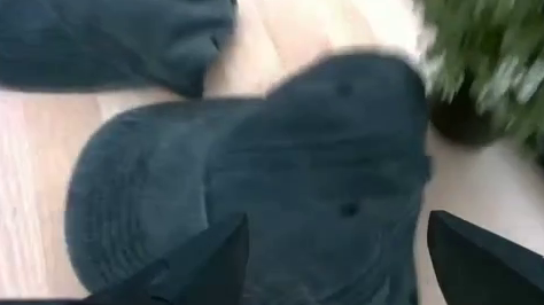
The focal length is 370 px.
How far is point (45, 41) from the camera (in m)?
0.247
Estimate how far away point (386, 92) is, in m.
0.198
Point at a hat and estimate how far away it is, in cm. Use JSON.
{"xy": [304, 159], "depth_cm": 19.2}
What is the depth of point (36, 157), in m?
0.240
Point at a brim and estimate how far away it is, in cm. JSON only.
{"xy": [136, 212], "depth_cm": 19.8}
